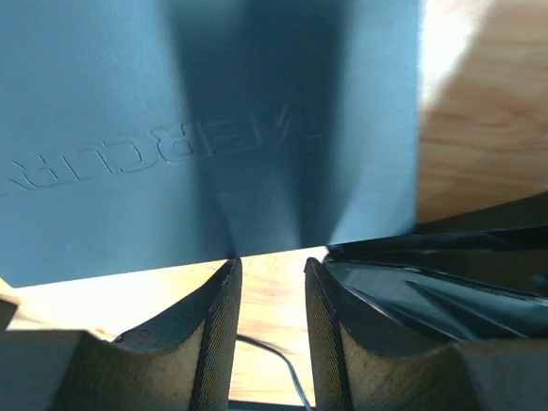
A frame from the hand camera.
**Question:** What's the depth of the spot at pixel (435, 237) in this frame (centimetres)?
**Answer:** 12.4 centimetres

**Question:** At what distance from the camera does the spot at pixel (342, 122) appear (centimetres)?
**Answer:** 9.7 centimetres

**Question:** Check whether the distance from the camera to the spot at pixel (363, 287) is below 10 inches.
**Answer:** yes

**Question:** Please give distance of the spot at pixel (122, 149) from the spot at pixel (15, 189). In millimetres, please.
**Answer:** 40 millimetres

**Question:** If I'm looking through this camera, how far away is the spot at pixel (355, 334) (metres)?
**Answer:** 0.077 metres

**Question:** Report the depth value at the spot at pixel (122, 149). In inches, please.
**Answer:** 4.0 inches

